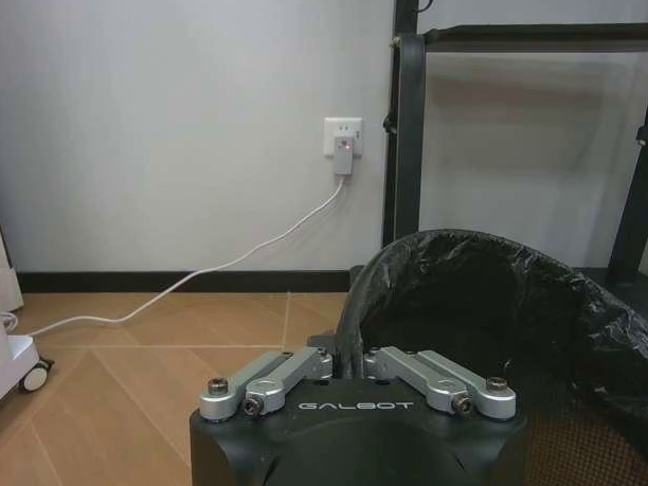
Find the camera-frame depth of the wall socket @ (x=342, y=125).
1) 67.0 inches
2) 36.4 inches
2
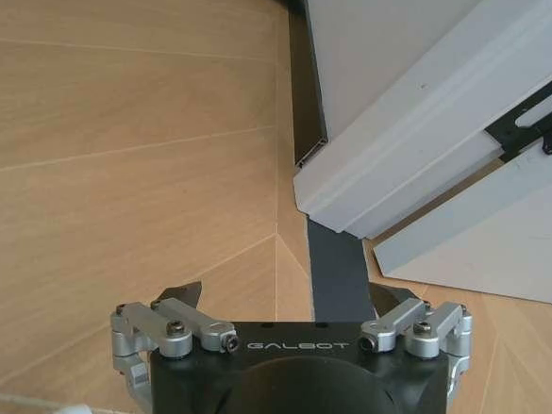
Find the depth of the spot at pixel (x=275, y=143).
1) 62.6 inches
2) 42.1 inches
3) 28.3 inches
3
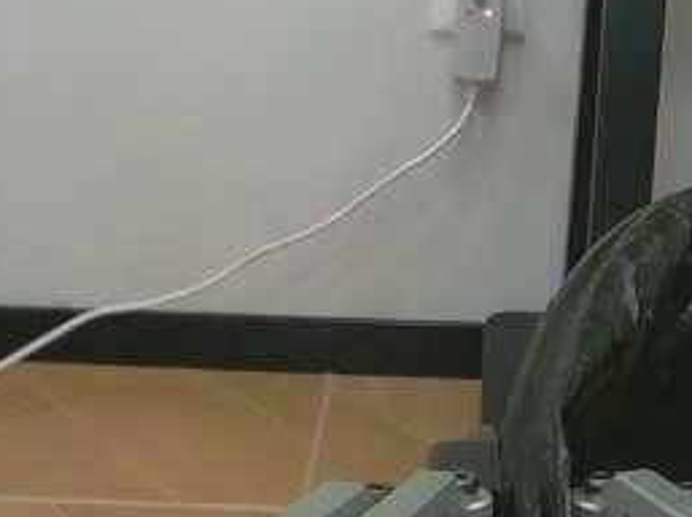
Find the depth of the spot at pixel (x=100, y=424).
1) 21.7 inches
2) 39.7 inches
2
